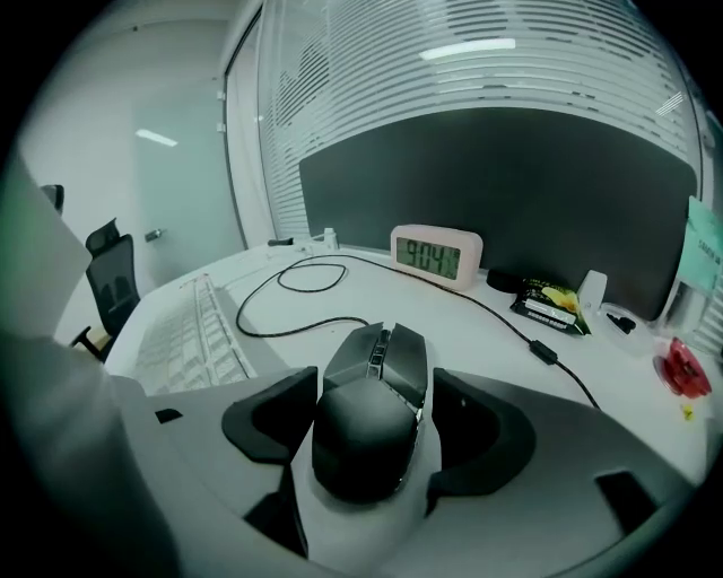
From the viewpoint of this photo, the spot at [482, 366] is twelve centimetres away.
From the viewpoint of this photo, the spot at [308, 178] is forty centimetres away.
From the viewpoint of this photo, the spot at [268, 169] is sixty-one centimetres away.
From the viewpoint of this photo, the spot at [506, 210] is eighteen centimetres away.
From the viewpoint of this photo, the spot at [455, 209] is twenty-three centimetres away.
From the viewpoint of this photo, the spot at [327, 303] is twenty-two centimetres away.
